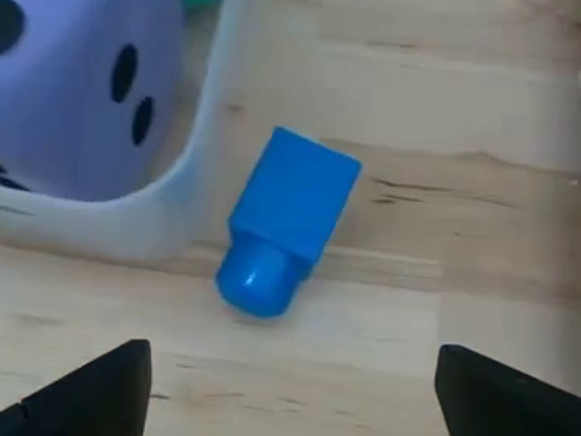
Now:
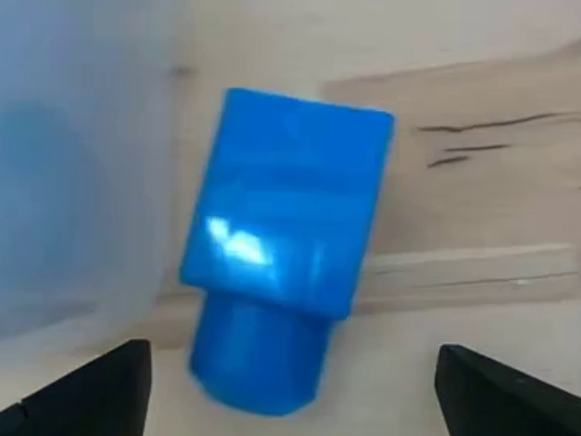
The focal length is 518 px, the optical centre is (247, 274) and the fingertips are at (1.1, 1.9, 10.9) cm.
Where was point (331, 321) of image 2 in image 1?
[308, 264]
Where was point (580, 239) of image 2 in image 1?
[447, 261]
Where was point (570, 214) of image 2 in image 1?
[445, 246]
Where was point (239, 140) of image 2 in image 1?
[276, 154]
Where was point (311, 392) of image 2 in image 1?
[284, 307]
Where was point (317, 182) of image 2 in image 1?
[315, 187]
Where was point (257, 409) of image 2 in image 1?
[249, 310]
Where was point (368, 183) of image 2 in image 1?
[341, 194]
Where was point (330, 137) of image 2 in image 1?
[326, 165]
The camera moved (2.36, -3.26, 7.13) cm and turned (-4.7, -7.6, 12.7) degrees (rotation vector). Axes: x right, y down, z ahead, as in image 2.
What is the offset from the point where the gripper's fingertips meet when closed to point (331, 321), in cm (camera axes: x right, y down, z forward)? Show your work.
Match in image 1: (308, 264)
Lens distortion: small
Without the rotation = (308, 264) rotated by (4.7, 7.6, -12.7) degrees = (371, 199)
Shift in y = 199 - 321 = -122 px
Pixels from centre = 199 - 274 = -75 px
Depth = (focal length * move down - pixels from centre * move ahead) / shift = (518 * (-3.26) - (-75) * 7.13) / (-122) = (-1688.68 - (-534.75)) / (-122) = -1153.93 / (-122) = 9.5 cm
Right of the camera = (x - centre x) * depth / focal length = (331 - 247) * 9.5 / 518 = 1.5 cm
Down from the camera = (y - centre y) * depth / focal length = (321 - 274) * 9.5 / 518 = 0.9 cm
From the fingertips = (right, down, depth) - fingertips = (1.5, 0.9, 9.5) - (1.1, 1.9, 10.9) = (0.4, -1.0, -1.4) cm
Between the fingers? maybe
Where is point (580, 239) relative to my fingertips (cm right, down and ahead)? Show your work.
Match in image 1: (447, 261)
Lens distortion: small
Without the rotation = (447, 261) rotated by (4.7, 7.6, -12.7) degrees = (519, 161)
Shift in y = 161 - 239 = -78 px
Pixels from centre = 161 - 274 = -113 px
Depth = (focal length * move down - pixels from centre * move ahead) / shift = (518 * (-3.26) - (-113) * 7.13) / (-78) = (-1688.68 - (-805.69)) / (-78) = -882.99 / (-78) = 11.3 cm
Right of the camera = (x - centre x) * depth / focal length = (580 - 247) * 11.3 / 518 = 7.3 cm
Down from the camera = (y - centre y) * depth / focal length = (239 - 274) * 11.3 / 518 = -0.8 cm
From the fingertips = (right, down, depth) - fingertips = (7.3, -0.8, 11.3) - (1.1, 1.9, 10.9) = (6.2, -2.7, 0.4) cm
Between the fingers? no
